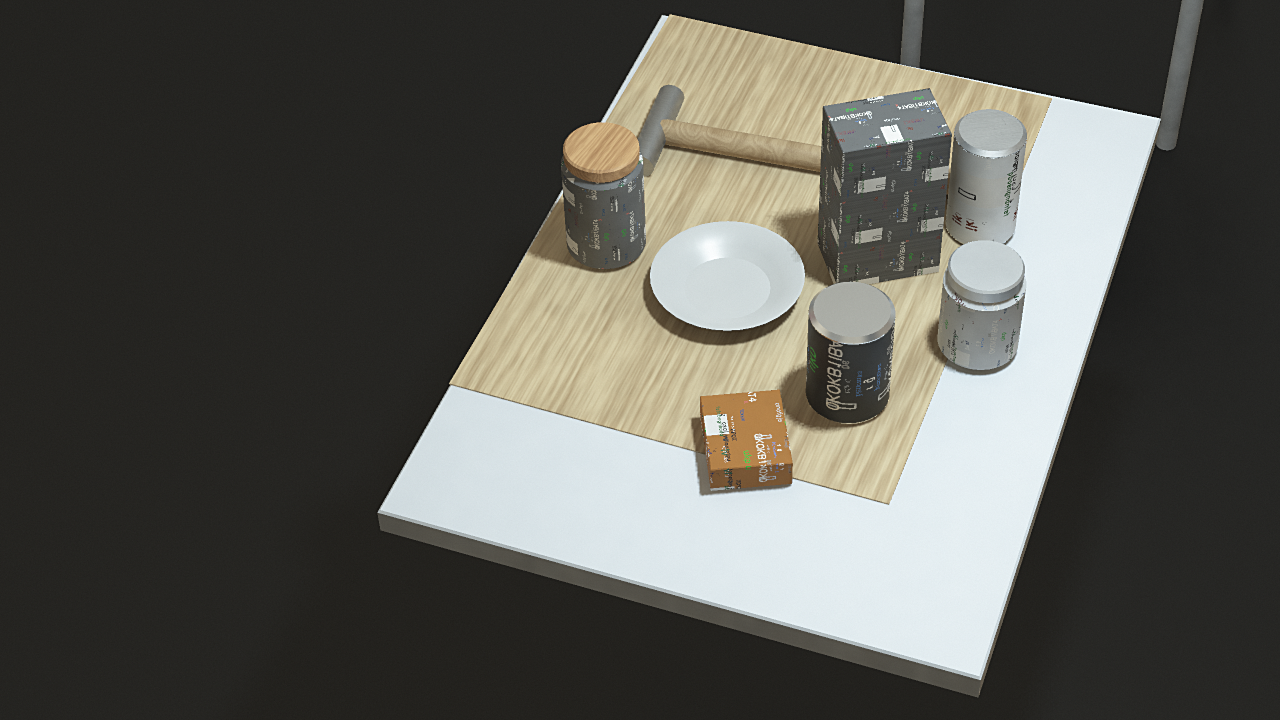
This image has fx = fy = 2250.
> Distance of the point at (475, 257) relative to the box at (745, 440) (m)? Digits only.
1.18
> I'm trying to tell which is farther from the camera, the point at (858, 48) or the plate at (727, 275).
point at (858, 48)
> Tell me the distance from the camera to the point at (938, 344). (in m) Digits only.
2.03
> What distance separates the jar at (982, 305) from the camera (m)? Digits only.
1.95
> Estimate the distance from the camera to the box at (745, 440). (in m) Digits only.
1.93
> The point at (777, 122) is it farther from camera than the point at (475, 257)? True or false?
false
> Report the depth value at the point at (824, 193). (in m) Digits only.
2.07
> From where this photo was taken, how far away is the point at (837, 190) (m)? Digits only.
2.01
